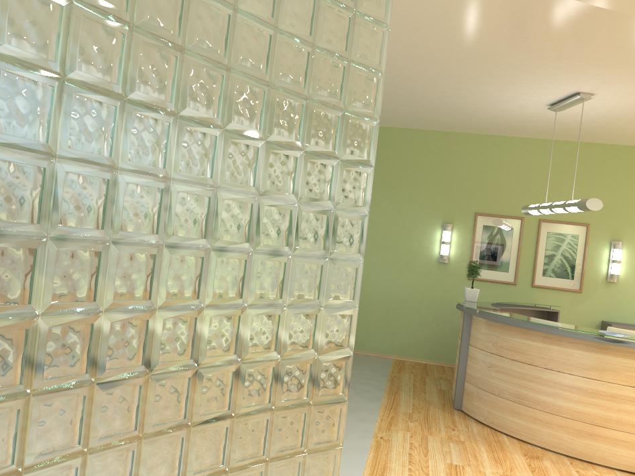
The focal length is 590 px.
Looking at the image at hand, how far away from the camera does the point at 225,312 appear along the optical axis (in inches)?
80.8

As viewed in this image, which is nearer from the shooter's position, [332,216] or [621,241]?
[332,216]

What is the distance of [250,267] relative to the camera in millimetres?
2125

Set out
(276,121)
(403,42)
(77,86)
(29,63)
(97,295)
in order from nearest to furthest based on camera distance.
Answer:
(29,63), (77,86), (97,295), (276,121), (403,42)

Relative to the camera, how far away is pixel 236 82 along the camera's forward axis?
2.01 metres

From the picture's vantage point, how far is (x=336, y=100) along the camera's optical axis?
237 cm

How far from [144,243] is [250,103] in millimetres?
637

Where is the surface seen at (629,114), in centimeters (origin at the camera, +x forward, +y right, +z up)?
(688, 360, 142)

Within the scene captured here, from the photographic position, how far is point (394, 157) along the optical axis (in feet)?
29.8

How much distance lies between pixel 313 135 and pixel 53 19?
3.50 ft

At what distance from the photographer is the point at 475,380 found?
6.16 metres

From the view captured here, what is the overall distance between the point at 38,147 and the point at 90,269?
1.16 ft

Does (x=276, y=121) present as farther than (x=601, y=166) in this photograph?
No

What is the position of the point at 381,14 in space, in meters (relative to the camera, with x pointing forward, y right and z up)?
(2.50, 0.27, 0.94)

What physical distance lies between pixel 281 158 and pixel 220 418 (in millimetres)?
955

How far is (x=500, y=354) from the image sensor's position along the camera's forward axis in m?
5.85

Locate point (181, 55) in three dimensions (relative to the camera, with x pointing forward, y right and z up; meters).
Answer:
(1.81, -0.41, 0.55)

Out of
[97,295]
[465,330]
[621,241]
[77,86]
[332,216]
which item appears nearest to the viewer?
[77,86]

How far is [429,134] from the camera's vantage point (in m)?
8.98

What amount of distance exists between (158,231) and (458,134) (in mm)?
7722

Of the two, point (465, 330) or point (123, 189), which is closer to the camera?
point (123, 189)

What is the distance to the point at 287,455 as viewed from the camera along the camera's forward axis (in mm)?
2334

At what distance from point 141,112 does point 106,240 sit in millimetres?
380
